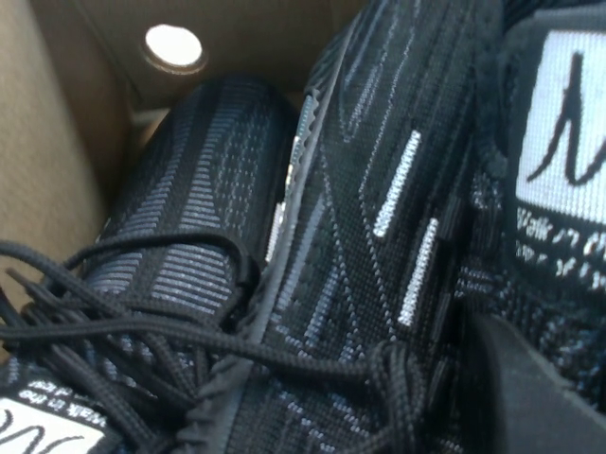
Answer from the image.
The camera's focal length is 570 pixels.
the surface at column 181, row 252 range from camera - 17.0cm
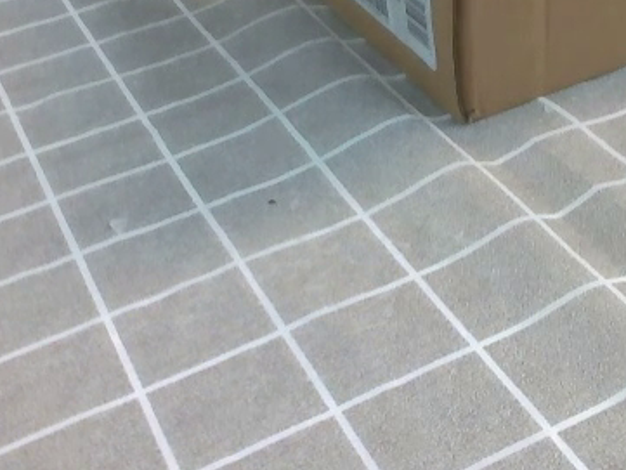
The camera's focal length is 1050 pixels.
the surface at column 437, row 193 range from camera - 38.0cm
